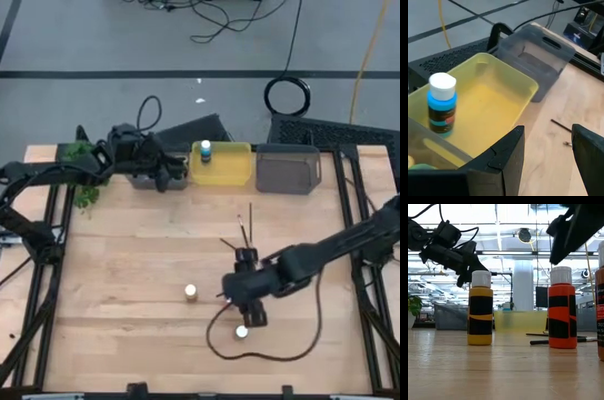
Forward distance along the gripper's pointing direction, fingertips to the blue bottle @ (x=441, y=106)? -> 0.095 m from the fingertips.
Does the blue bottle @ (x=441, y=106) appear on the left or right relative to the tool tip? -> The answer is left.
